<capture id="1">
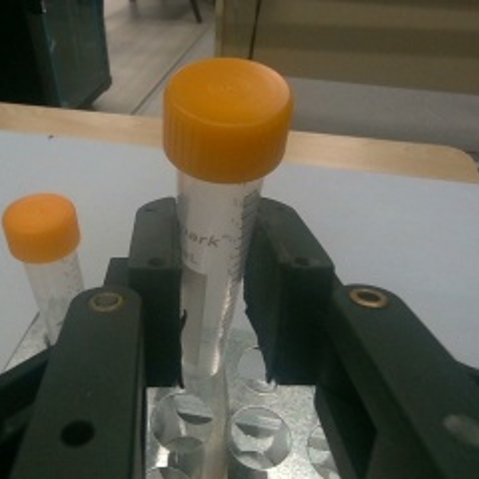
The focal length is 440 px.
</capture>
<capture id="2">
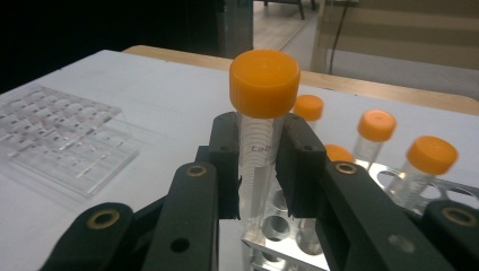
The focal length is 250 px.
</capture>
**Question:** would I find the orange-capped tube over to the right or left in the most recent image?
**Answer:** right

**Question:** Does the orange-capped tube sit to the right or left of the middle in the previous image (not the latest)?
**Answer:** left

